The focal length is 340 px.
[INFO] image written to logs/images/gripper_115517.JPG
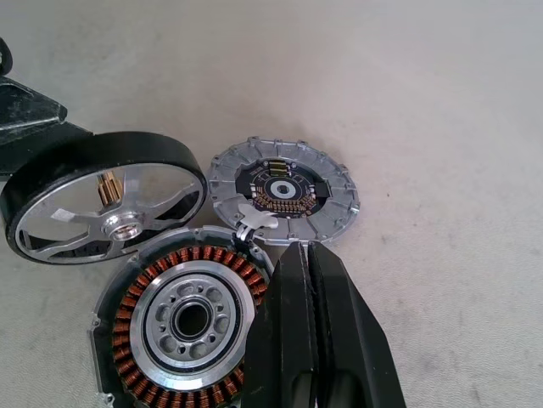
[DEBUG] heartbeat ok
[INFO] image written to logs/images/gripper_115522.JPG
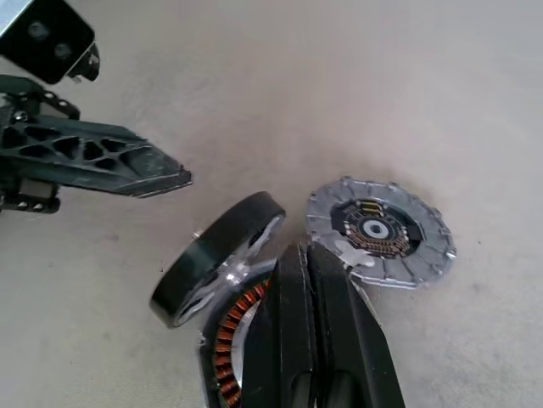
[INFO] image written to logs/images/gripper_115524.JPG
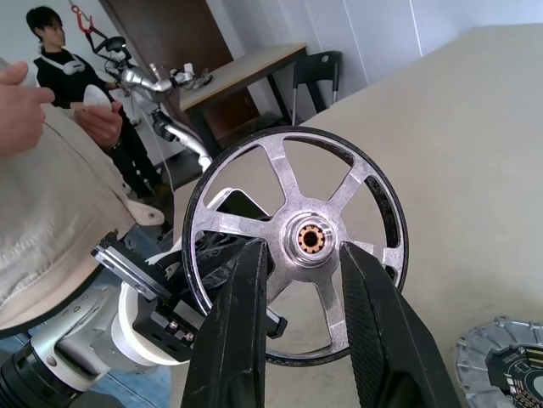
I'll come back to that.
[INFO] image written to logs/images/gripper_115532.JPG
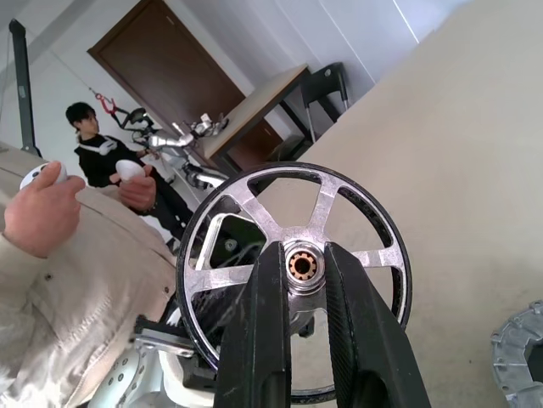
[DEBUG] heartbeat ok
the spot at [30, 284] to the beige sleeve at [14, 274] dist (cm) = 3.2
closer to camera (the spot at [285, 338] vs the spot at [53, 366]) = spot at [285, 338]
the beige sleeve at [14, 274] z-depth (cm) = 41.2
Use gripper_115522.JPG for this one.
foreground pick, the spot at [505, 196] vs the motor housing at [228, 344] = motor housing at [228, 344]
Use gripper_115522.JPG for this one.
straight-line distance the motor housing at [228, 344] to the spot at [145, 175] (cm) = 9.1
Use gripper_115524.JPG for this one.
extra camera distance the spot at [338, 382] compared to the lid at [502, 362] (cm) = 5.1
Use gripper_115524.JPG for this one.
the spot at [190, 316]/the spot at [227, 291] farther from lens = spot at [190, 316]
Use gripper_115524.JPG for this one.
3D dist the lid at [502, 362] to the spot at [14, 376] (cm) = 29.8
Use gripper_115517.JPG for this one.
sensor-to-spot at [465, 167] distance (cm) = 21.7
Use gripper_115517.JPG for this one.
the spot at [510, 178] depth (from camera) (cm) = 21.2
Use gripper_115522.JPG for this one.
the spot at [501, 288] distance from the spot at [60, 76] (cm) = 25.9
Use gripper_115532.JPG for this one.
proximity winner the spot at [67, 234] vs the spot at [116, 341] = spot at [67, 234]
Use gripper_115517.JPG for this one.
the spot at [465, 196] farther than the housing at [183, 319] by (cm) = 5.0
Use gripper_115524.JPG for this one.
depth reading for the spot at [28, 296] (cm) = 47.9
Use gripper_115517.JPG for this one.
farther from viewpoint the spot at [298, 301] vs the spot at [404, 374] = spot at [404, 374]
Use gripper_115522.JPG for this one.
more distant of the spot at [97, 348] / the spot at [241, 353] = spot at [97, 348]
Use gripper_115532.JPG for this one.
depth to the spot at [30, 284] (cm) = 43.7
